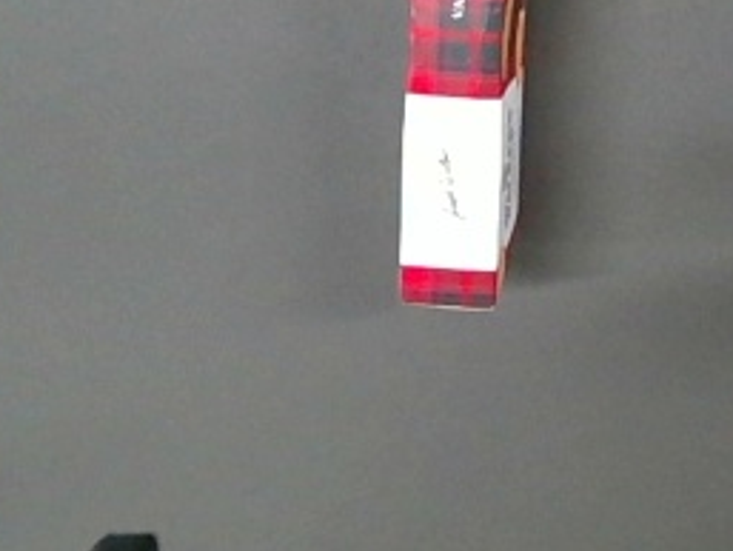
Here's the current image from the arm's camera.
Q: Checking: how far is the point at (697, 523) from my camera right now?
A: 58.8 cm
B: 40.4 cm
A: A
Q: How far back from the lens is the point at (266, 258)?
A: 59.1 cm
B: 16.3 cm
C: 31.0 cm
A: A
Q: What's the distance from my viewpoint to the point at (241, 306)?
A: 12.8 cm
B: 27.7 cm
C: 60.3 cm
D: 5.9 cm
A: C
Q: Work out how far the point at (432, 349) is from the camera's viewpoint.
A: 36.1 cm
B: 58.8 cm
A: B
